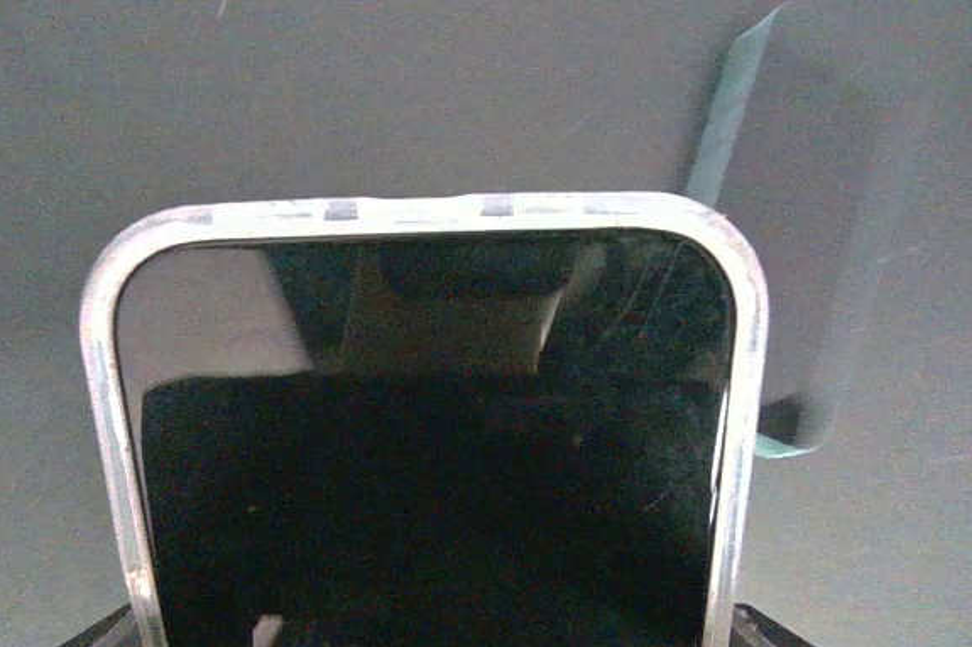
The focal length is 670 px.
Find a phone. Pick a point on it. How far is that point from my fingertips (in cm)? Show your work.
Where the fingertips would meet: pixel (437, 639), depth ≈ 9.6 cm
Phone: pixel (428, 443), depth ≈ 7.9 cm
Forward = object depth - fingertip depth = 7.9 - 9.6 = -1.7 cm
Right of the fingertips ≈ -0.1 cm
Down from the fingertips ≈ -2.9 cm
Total distance = sqrt(forward^2 + right^2 + down^2) = sqrt((-1.7)^2 + (-0.1)^2 + (-2.9)^2) = 3.4 cm
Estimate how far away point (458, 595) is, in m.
0.083
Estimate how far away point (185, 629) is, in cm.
8.2
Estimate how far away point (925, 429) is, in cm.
25.7
